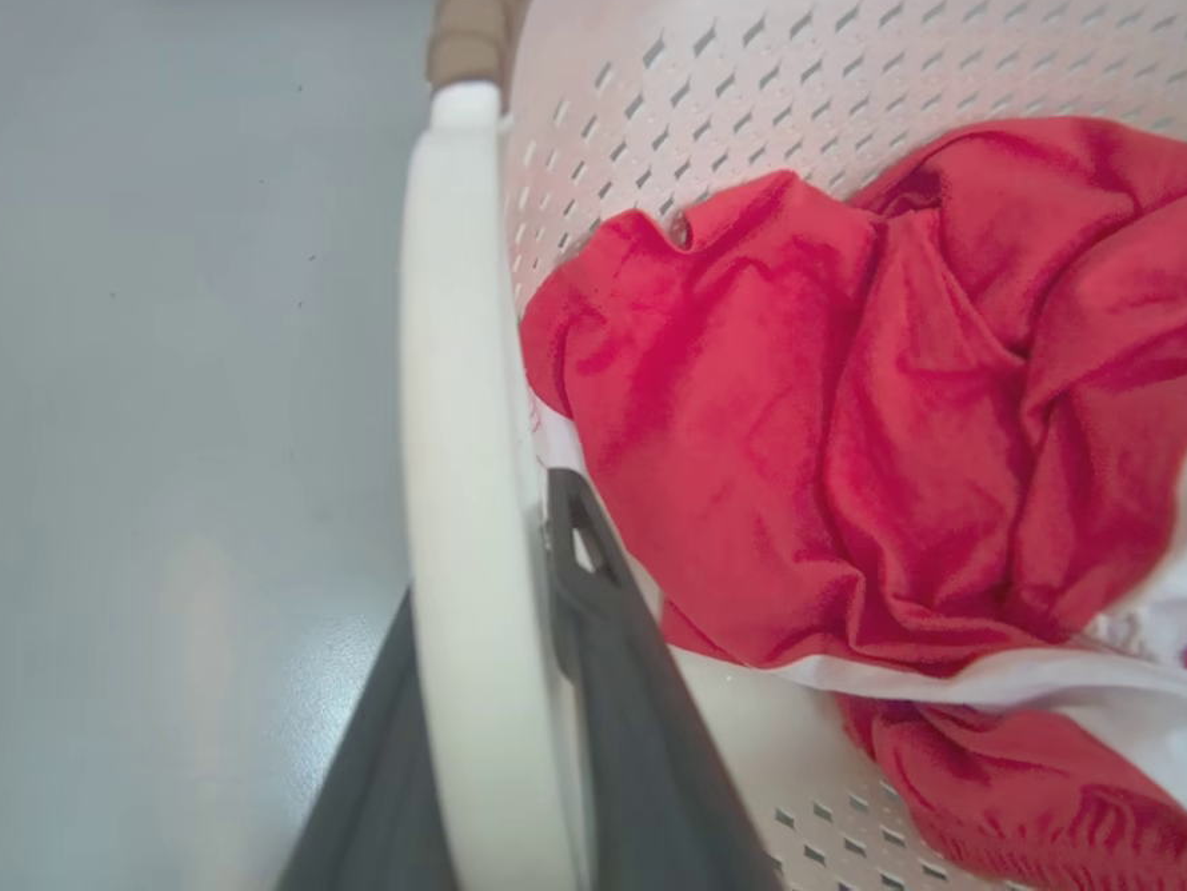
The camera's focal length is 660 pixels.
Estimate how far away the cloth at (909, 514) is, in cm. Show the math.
Physical size ≈ 18.8 cm
Opposite edges: (897, 790), (927, 146)
Apparent size = sqrt((927 - 897)^2 + (790 - 146)^2) = 645 px
Distance from the camera = focal length * physical size / apparent size = 660 * 18.8 / 645 = 19.2 cm
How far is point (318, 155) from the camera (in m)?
0.216
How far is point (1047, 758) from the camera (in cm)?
14.2
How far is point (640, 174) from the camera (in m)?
0.185
